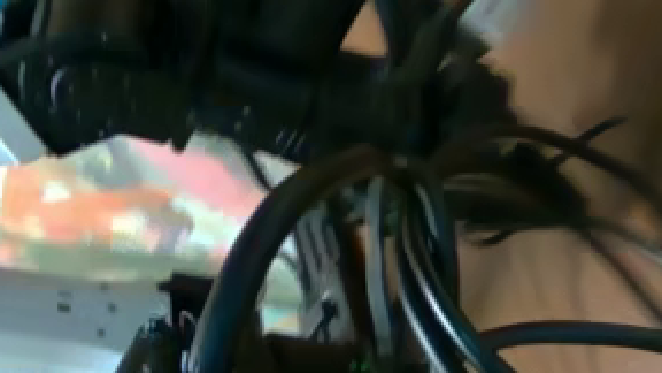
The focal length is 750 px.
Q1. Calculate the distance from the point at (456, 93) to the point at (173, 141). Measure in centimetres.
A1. 12.6 centimetres

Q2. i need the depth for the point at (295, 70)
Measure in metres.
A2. 0.318 metres

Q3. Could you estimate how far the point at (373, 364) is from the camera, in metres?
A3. 0.531 metres

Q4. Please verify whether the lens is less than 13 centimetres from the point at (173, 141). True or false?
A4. false

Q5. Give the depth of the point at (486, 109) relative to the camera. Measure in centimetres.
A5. 34.3 centimetres

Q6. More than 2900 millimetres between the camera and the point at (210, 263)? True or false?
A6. false

